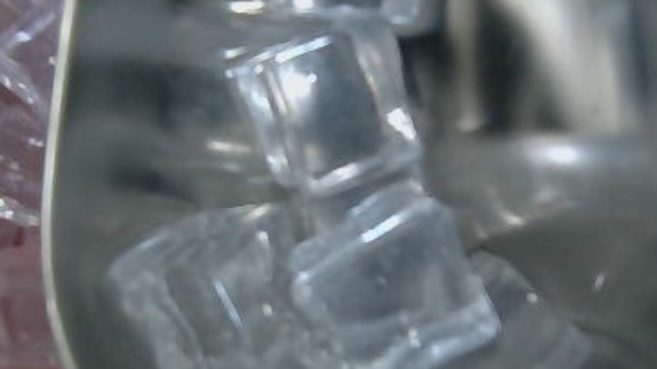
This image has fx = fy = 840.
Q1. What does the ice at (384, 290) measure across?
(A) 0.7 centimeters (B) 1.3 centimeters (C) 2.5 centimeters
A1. C

